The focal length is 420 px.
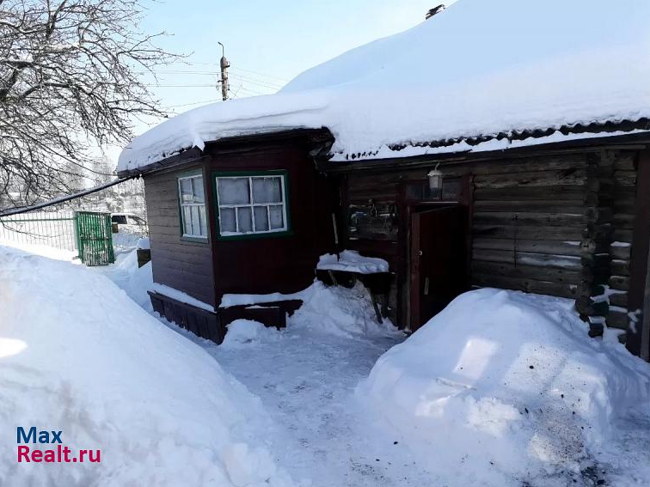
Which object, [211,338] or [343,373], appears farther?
[211,338]

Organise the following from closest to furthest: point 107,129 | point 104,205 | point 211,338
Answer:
point 107,129 → point 211,338 → point 104,205

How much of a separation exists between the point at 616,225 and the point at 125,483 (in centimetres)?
542

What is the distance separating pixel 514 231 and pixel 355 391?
9.59ft

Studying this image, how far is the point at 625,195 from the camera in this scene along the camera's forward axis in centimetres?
466

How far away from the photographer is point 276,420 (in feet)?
14.2

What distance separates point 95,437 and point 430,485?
2.61 m

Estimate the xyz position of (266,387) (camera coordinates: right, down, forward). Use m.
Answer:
(-0.73, 1.78, 5.13)

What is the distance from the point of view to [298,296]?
7.58 meters

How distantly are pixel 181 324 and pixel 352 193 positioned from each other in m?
4.25

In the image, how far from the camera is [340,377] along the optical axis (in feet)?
17.6

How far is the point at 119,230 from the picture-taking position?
26194 millimetres

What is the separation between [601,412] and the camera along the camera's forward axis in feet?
12.5

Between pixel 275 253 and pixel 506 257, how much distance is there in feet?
12.5

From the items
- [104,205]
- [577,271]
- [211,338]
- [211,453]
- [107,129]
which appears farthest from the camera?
[104,205]

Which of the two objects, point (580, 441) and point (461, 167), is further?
point (461, 167)

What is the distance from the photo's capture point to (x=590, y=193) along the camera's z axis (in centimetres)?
463

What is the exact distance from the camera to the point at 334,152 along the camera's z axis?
6906mm

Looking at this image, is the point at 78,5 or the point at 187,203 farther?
the point at 187,203

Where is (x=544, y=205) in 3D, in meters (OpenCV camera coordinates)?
(2.73, -0.47, 5.17)

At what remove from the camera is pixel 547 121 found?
4.54m

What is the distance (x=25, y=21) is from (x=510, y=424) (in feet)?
22.1

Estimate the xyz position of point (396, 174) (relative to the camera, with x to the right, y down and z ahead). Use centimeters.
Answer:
(119, -114, 693)
